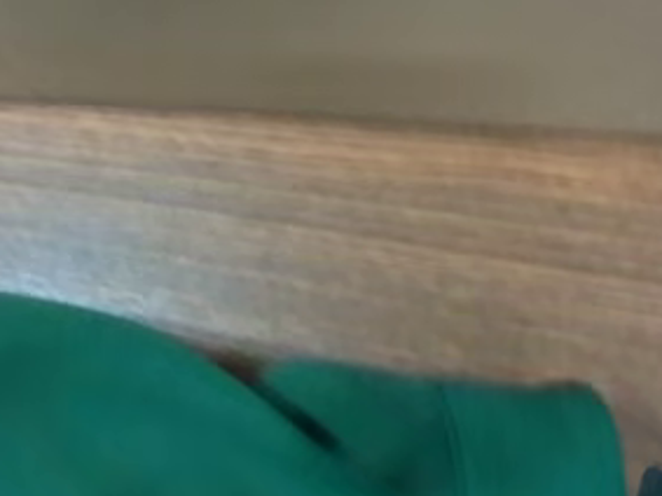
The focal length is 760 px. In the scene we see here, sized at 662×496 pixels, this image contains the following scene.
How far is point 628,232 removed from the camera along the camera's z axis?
211 mm

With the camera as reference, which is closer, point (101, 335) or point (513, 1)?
point (513, 1)

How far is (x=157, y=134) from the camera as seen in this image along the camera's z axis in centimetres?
25.6

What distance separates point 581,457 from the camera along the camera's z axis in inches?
7.68

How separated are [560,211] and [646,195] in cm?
2.3

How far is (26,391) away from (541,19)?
0.602ft

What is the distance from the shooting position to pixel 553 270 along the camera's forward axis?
0.213 meters

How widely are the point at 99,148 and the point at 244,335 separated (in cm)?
8.9

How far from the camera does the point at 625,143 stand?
21.7 centimetres

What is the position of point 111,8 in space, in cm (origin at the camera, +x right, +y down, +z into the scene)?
(-5.9, -6.4, 19.7)

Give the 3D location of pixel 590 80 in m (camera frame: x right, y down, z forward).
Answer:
(0.063, -0.041, 0.188)

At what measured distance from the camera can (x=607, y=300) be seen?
8.14 inches

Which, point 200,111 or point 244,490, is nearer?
point 244,490

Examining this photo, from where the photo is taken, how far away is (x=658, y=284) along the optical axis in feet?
0.673

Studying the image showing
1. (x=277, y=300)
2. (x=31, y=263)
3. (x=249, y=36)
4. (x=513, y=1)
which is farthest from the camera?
(x=31, y=263)

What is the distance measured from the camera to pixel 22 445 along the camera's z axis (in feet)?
0.750

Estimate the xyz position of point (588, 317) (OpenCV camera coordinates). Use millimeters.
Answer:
(68, 18, 206)

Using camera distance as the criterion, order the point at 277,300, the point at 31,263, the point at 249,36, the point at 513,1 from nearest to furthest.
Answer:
the point at 513,1
the point at 249,36
the point at 277,300
the point at 31,263

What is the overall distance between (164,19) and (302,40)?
3.7cm

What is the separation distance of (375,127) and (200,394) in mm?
96

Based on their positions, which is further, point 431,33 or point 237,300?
point 237,300

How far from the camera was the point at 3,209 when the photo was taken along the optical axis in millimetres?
259
